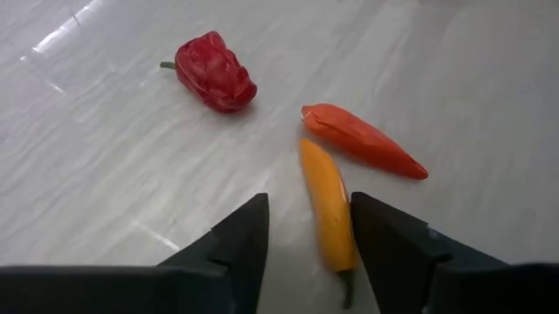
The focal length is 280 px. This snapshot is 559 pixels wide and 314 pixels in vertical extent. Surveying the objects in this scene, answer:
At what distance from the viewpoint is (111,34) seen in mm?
152

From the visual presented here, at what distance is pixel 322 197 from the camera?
0.112 m

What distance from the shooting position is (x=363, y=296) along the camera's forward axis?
0.106m

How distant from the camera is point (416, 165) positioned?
121 mm

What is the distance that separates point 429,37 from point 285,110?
3.93 inches

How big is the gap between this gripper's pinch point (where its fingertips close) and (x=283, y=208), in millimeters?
13

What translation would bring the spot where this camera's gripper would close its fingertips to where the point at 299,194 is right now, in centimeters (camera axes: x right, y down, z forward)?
(-0.3, -0.4, 1.1)

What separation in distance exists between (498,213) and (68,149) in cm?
19.1

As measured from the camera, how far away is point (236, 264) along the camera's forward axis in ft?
0.199

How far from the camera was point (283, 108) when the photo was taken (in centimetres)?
13.8

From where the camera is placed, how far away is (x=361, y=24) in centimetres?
16.5

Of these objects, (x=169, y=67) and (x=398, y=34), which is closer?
(x=169, y=67)

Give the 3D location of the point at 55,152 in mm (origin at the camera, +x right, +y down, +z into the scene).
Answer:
(-99, -3, 123)

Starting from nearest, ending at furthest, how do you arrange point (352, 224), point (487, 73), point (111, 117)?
point (352, 224) → point (111, 117) → point (487, 73)

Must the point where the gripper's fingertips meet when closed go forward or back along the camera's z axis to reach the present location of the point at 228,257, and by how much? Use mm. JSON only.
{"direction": "back", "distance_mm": 50}

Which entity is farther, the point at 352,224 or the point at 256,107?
the point at 256,107

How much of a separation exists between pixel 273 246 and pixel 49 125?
116mm

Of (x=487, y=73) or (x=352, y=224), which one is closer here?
(x=352, y=224)

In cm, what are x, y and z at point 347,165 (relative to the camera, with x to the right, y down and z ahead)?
(2.9, 0.2, 12.8)

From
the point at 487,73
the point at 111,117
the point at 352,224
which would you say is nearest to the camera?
the point at 352,224

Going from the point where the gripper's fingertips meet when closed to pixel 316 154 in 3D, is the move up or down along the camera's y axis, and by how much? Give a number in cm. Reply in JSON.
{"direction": "up", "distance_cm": 2.1}

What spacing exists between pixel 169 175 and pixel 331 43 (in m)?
0.111

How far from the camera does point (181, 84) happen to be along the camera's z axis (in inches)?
5.56

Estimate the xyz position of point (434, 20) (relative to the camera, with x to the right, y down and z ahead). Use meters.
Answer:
(0.092, -0.085, 0.170)

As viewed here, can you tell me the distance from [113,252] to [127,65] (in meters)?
0.092

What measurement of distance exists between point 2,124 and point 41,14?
2.76 inches

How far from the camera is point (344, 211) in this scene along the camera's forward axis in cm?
10.9
